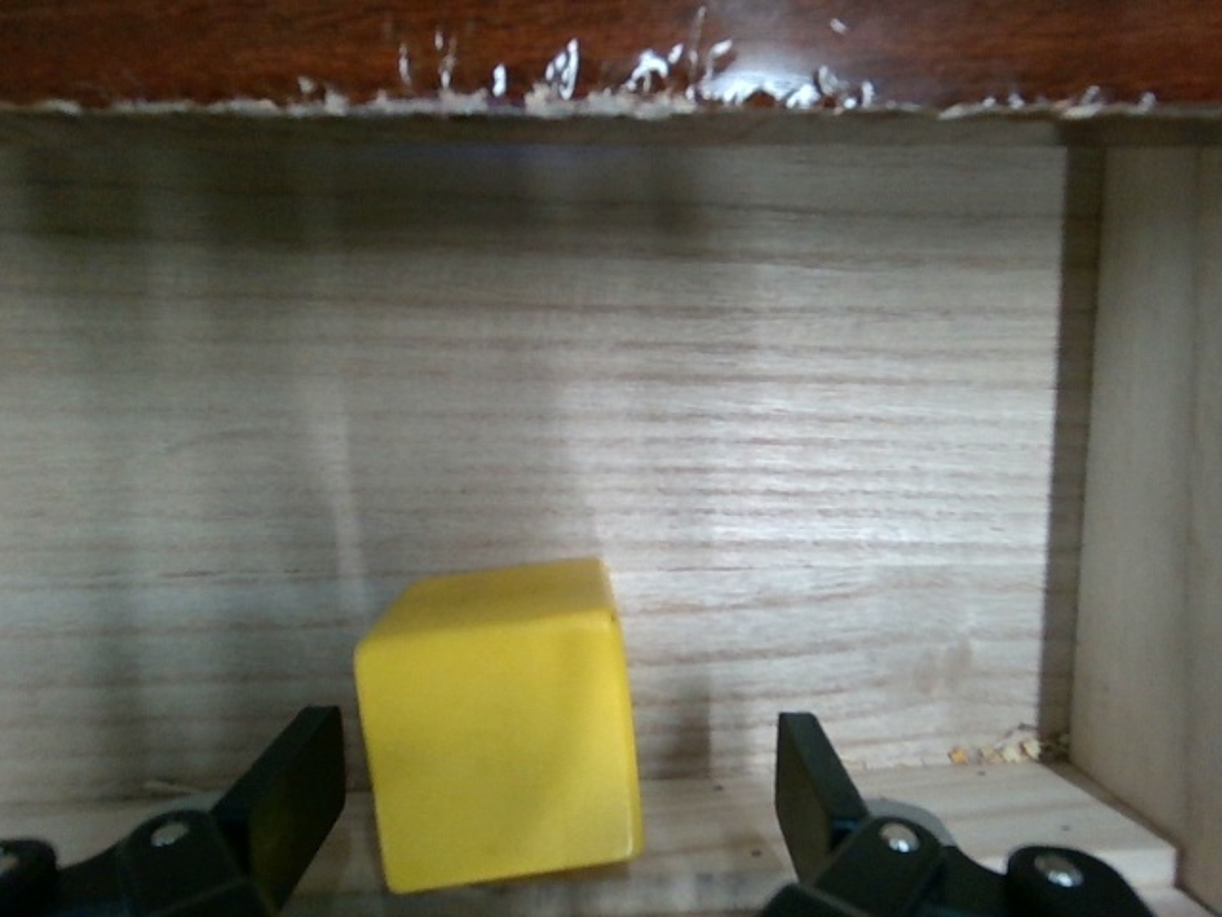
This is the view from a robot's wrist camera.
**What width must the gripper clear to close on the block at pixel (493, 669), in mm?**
49 millimeters.

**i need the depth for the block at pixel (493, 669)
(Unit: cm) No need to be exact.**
14 centimeters.

